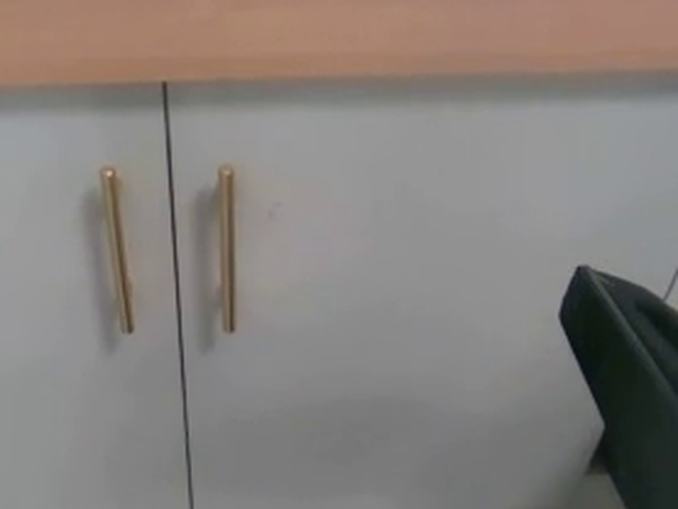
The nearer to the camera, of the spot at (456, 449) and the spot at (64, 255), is the spot at (64, 255).
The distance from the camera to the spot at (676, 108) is 582 mm.
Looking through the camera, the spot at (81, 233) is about 567 mm away.
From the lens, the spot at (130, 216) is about 566 mm away.
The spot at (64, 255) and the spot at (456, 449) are 425 mm apart.
